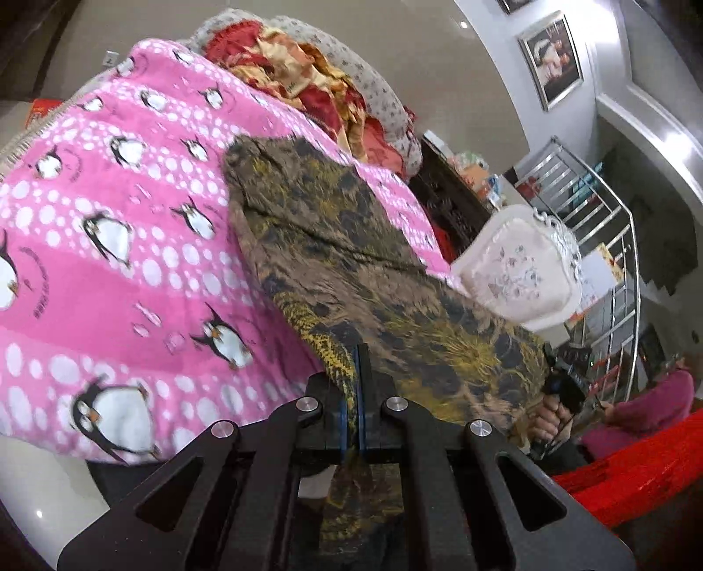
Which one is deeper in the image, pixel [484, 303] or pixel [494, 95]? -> Pixel [494, 95].
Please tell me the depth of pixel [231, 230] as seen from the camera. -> 284 millimeters.
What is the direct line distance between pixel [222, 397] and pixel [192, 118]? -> 404 millimeters.
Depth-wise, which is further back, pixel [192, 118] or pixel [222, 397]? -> Pixel [192, 118].
